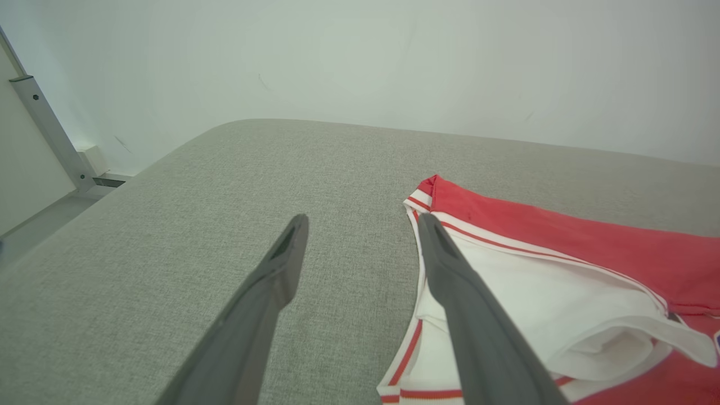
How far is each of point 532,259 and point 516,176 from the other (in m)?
0.135

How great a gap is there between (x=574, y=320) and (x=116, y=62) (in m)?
0.932

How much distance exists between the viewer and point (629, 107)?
53.4cm

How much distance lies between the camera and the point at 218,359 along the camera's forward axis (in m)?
0.058

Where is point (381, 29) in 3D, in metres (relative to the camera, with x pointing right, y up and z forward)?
(0.039, 0.361, 0.518)

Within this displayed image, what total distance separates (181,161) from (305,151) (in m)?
0.158

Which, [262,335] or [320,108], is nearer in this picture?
[262,335]

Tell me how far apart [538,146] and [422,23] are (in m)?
0.318

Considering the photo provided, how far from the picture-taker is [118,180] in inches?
29.66

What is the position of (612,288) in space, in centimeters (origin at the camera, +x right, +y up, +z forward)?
(17.6, -5.1, 18.4)

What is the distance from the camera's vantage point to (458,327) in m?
0.073

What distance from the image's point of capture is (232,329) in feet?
0.207

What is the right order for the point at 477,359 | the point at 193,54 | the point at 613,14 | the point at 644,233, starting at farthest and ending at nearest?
the point at 193,54 > the point at 613,14 > the point at 644,233 > the point at 477,359

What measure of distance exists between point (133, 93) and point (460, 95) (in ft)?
2.531

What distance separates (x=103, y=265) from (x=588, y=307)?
0.358 meters

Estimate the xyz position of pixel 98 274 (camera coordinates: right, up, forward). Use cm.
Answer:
(-20.3, -4.6, 20.1)

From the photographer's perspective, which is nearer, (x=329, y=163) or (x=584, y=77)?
(x=329, y=163)

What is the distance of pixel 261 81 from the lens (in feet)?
1.951

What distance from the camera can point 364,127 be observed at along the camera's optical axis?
17.04 inches

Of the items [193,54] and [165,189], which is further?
[193,54]

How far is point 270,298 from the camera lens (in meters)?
0.076

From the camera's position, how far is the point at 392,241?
0.227 meters

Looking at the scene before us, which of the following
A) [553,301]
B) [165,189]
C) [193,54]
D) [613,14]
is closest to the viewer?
[553,301]
